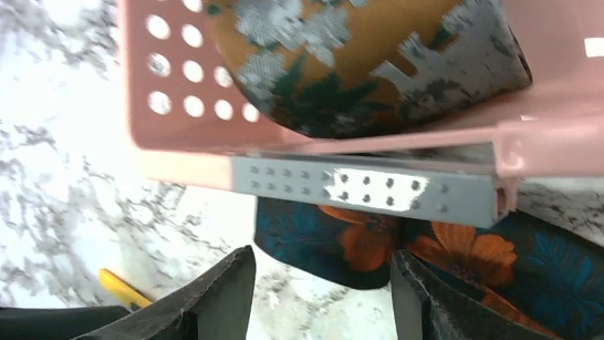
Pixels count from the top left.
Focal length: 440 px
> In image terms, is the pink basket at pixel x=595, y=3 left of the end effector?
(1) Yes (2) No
(2) No
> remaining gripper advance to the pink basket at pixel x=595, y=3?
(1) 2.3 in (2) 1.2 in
(1) 2.3 in
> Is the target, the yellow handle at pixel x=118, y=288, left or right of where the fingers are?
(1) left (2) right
(1) left
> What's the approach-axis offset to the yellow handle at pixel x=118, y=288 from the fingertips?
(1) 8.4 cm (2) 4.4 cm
(1) 8.4 cm
